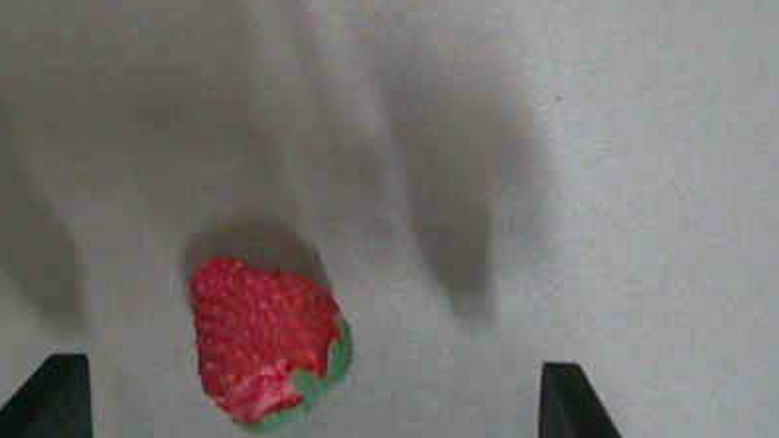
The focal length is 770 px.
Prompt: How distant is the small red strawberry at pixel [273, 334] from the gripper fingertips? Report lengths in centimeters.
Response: About 2.8 centimeters.

